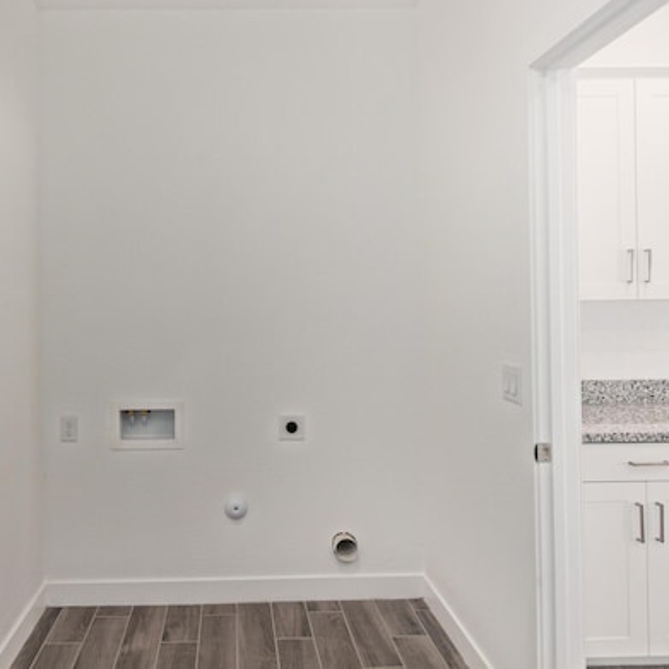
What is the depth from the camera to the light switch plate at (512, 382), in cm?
214.6
